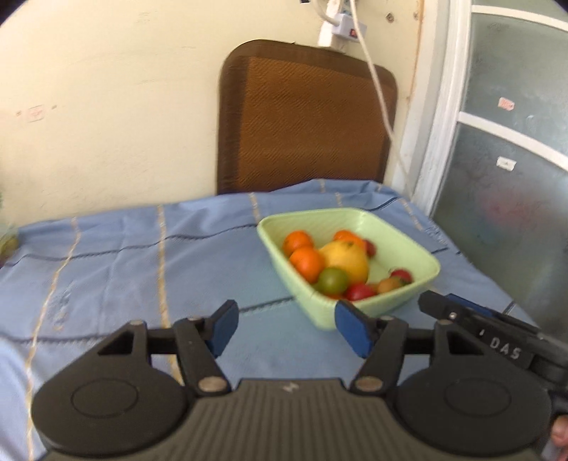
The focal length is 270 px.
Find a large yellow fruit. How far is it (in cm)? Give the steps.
Pixel: (350, 260)
Edge pixels: (325, 244), (368, 276)
Size in the image = √((368 − 325)² + (276 − 244)²) = 54 px
Actual size ≈ 5.5 cm
Distance from the camera = focal length × actual size / size in the image = 270 × 5.5 / 54 = 27.5 cm
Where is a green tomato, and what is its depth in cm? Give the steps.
Pixel: (332, 279)
Edge pixels: (319, 274), (345, 289)
Size in the image = √((345 − 319)² + (289 − 274)²) = 30 px
Actual size ≈ 2.7 cm
Distance from the camera = focal length × actual size / size in the image = 270 × 2.7 / 30 = 24.3 cm
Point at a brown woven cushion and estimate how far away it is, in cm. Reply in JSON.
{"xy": [302, 120], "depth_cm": 42.1}
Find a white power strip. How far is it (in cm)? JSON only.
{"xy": [340, 26], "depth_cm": 29.9}
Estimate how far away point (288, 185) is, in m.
0.479
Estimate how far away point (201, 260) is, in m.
0.317
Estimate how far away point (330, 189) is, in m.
0.504
